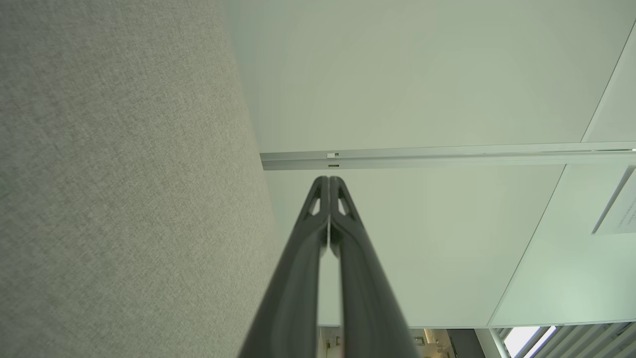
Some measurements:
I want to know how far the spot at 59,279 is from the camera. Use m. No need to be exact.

0.12 m.

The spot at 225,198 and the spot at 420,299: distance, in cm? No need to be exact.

115 cm.

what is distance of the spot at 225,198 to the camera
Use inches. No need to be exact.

12 in.

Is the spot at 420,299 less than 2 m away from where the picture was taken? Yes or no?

Yes.

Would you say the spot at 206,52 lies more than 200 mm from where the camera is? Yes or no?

Yes.

